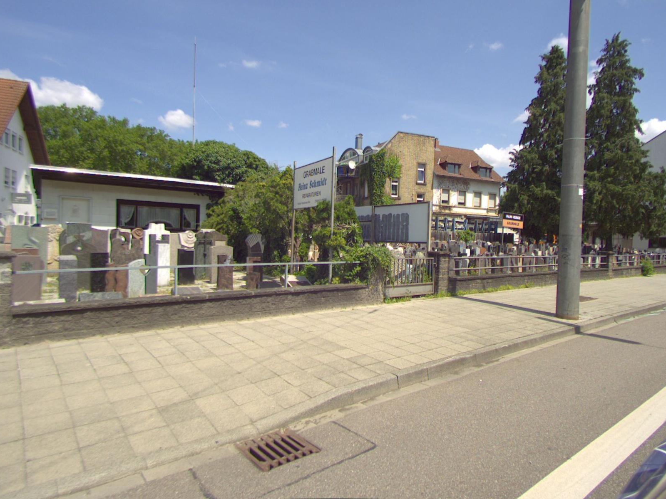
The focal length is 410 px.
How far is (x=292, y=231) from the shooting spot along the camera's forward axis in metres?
10.6

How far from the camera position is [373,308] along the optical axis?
786cm

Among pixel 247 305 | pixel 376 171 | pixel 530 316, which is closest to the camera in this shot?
pixel 247 305

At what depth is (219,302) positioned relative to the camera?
6252mm

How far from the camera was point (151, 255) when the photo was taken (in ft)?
26.0

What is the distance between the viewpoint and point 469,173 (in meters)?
46.0

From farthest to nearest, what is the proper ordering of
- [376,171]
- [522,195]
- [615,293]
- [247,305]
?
[376,171] > [522,195] > [615,293] > [247,305]

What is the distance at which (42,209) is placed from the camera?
14021mm

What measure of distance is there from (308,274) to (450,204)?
37351 mm

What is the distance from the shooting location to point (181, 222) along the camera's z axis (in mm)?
20179

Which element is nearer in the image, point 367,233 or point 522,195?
point 367,233

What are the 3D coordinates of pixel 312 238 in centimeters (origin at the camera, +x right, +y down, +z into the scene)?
(-42, -23, 867)

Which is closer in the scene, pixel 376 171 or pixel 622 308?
pixel 622 308

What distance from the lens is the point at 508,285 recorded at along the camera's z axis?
452 inches

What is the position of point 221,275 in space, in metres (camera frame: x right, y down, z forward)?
(-2.36, 0.54, 8.77)

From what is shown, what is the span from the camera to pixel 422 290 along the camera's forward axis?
9.50 meters

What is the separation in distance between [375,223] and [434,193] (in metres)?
34.5

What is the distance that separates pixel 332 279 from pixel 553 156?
28009 millimetres

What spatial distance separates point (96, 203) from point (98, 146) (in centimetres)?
6725

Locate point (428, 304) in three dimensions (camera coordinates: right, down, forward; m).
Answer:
(1.98, 1.09, 8.56)

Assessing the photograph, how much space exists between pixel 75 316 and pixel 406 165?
133 ft

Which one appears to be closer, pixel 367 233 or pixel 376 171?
pixel 367 233

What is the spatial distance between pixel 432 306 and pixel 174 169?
15.8 metres
